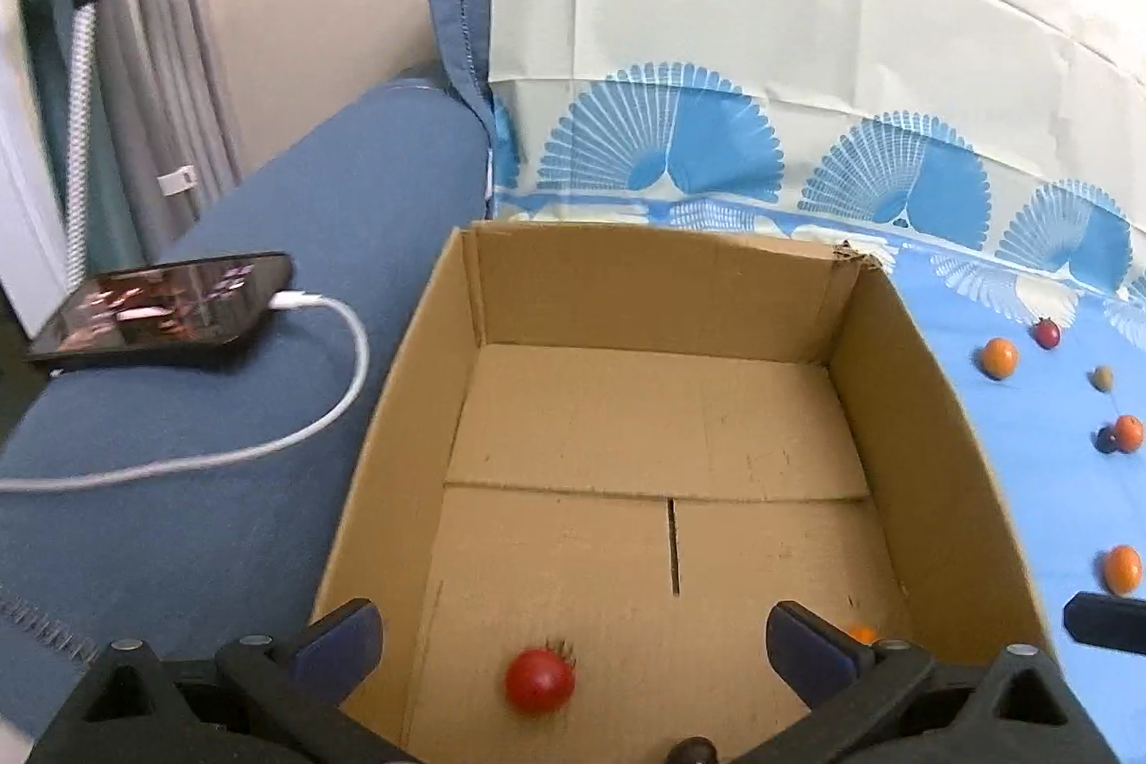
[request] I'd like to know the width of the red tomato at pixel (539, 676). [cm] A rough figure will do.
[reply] 3 centimeters
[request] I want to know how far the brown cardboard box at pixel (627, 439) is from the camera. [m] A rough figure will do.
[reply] 0.37 meters
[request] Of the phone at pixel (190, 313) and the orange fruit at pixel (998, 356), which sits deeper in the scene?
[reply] the orange fruit
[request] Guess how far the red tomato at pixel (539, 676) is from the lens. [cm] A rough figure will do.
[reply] 25 centimeters
